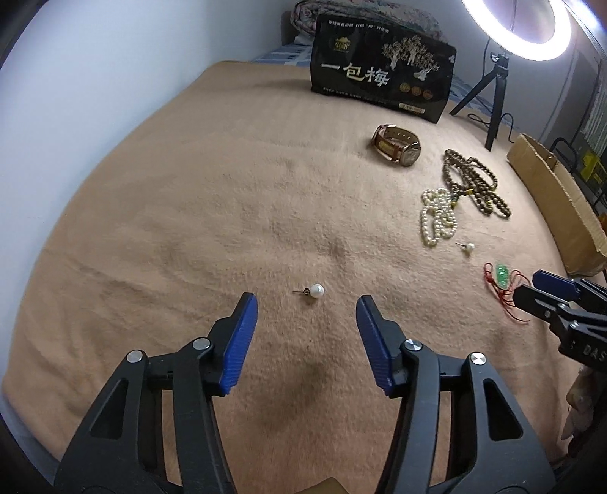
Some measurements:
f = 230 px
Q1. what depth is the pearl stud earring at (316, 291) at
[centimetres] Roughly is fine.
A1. Close to 14 centimetres.

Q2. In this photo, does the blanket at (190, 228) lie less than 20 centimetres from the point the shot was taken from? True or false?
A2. true

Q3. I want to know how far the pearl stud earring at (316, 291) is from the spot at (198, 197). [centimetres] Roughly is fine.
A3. It's about 12 centimetres.

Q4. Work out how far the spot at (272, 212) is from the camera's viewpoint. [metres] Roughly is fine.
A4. That's 0.18 metres.

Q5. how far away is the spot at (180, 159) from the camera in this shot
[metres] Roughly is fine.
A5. Looks like 0.21 metres.

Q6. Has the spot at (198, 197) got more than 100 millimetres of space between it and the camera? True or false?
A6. true

